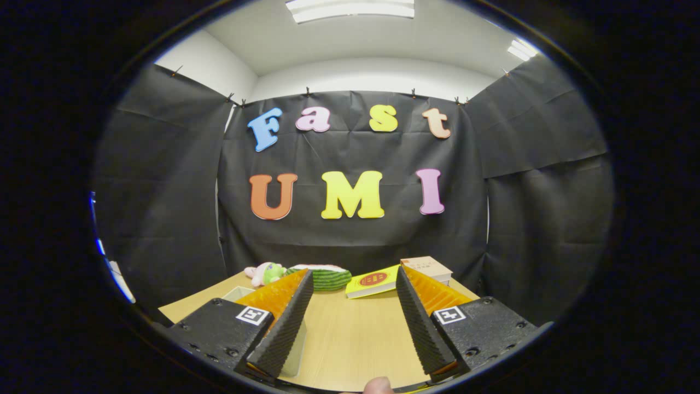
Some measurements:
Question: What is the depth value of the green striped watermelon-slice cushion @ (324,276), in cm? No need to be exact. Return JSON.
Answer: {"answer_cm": 66}

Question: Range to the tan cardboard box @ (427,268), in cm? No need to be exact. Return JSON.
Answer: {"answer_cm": 66}

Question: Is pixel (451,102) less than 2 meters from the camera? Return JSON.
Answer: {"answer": true}

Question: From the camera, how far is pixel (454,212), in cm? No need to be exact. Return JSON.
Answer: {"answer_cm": 91}

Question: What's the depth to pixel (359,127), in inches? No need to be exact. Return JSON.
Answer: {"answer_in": 38}

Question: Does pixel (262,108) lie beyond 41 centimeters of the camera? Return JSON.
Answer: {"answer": true}

